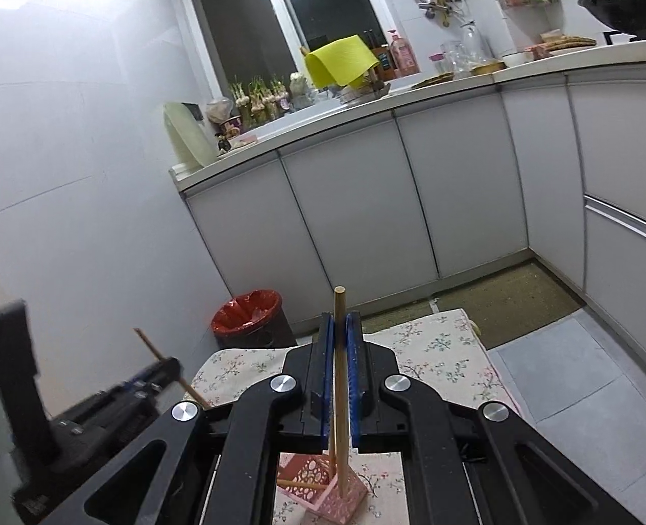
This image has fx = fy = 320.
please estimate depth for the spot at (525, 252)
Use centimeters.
109.5 centimeters

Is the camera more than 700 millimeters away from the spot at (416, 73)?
yes

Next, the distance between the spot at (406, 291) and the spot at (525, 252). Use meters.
0.528 meters

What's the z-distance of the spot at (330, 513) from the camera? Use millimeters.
289 millimeters

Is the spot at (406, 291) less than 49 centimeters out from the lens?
no

